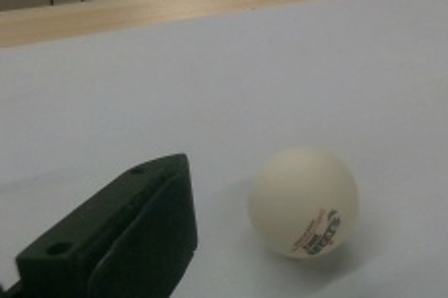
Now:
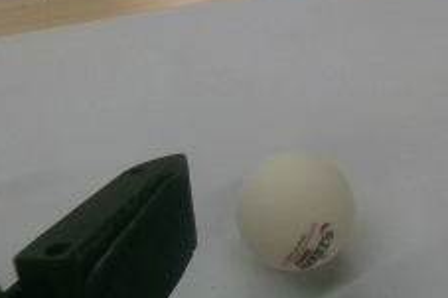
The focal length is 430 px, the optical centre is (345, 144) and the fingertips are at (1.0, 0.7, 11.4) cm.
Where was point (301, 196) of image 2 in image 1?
[310, 186]
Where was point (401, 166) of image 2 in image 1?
[402, 167]
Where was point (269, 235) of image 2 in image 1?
[279, 223]
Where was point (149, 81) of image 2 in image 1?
[155, 88]
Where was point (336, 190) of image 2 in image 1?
[342, 182]
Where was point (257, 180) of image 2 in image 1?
[268, 173]
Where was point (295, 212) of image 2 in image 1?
[304, 201]
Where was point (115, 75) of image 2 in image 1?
[123, 82]
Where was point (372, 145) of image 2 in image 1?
[373, 147]
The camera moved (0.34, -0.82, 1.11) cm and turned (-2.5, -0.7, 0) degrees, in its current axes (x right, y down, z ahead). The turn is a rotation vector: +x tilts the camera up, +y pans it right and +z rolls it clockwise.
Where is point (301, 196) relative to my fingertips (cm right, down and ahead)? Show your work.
Match in image 1: (310, 186)
Lens distortion: small
With the camera's turn undone = (310, 186) rotated by (2.5, 0.7, 0) degrees = (315, 167)
Parallax in y = 167 - 196 = -29 px
Pixels from centre = 167 - 144 = 23 px
Depth = (focal length × move down - pixels from centre × move ahead) / parallax = (430 × (-0.82) - 23 × 1.11) / (-29) = (-352.6 - 25.53) / (-29) = -378.13 / (-29) = 13.0 cm
Right of the camera = (x - centre x) × depth / focal length = (301 - 345) × 13.0 / 430 = -1.3 cm
Down from the camera = (y - centre y) × depth / focal length = (196 - 144) × 13.0 / 430 = 1.6 cm
From the fingertips = (right, down, depth) - fingertips = (-1.3, 1.6, 13.0) - (1.0, 0.7, 11.4) = (-2.3, 0.9, 1.6) cm
Is that point where the fingertips would close? maybe
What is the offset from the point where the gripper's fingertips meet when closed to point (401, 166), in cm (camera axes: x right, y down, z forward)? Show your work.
Match in image 1: (402, 167)
Lens distortion: small
With the camera's turn undone = (402, 167) rotated by (2.5, 0.7, 0) degrees = (407, 148)
Parallax in y = 148 - 166 = -18 px
Pixels from centre = 148 - 144 = 4 px
Depth = (focal length × move down - pixels from centre × move ahead) / parallax = (430 × (-0.82) - 4 × 1.11) / (-18) = (-352.6 - 4.44) / (-18) = -357.04 / (-18) = 19.8 cm
Right of the camera = (x - centre x) × depth / focal length = (401 - 345) × 19.8 / 430 = 2.6 cm
Down from the camera = (y - centre y) × depth / focal length = (166 - 144) × 19.8 / 430 = 1.0 cm
From the fingertips = (right, down, depth) - fingertips = (2.6, 1.0, 19.8) - (1.0, 0.7, 11.4) = (1.6, 0.3, 8.4) cm
Is that point where the fingertips would close? no
